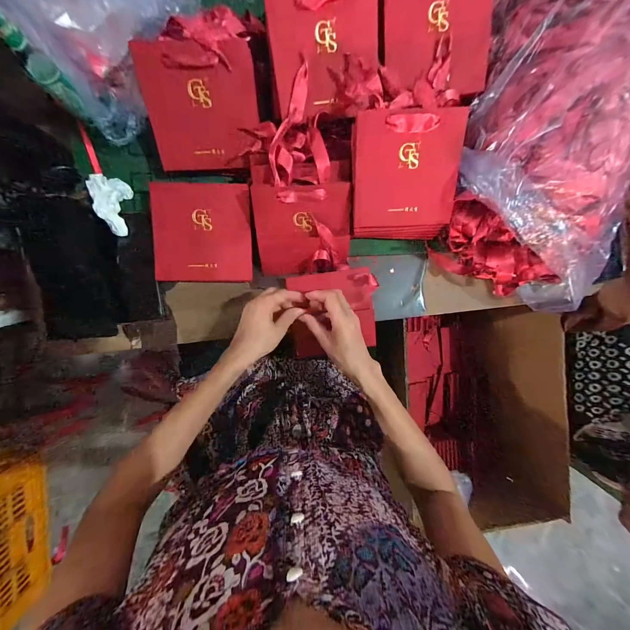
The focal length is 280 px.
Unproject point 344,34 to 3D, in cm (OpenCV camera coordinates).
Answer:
(3.8, -36.0, 36.2)

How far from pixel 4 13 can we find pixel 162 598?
21.80 inches

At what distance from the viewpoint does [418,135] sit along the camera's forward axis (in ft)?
1.18

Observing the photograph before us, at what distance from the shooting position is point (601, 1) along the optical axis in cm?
33.8

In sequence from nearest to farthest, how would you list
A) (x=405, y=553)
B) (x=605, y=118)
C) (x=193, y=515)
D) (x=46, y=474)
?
(x=405, y=553) → (x=193, y=515) → (x=605, y=118) → (x=46, y=474)

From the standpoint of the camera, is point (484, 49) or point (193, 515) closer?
point (193, 515)

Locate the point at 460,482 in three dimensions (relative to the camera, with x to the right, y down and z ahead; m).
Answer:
(0.370, 0.424, 0.716)

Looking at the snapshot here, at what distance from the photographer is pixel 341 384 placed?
21.44 inches

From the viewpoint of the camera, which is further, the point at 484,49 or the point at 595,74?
the point at 484,49

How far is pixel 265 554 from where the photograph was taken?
0.23 metres

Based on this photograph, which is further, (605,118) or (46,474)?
(46,474)

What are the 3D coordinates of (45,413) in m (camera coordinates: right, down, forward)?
(-0.869, 0.319, 0.911)

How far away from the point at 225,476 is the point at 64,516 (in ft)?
3.24

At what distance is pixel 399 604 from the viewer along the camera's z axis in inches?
8.31

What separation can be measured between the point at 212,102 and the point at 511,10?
16.93 inches

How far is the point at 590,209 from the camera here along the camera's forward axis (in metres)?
0.37

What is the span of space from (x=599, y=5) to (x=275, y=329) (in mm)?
562

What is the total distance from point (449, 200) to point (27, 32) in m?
0.52

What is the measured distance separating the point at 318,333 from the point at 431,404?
0.56 m

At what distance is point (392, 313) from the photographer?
0.50 meters

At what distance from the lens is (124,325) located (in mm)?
451

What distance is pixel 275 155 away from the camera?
1.209 ft

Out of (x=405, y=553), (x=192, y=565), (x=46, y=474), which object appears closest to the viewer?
(x=192, y=565)
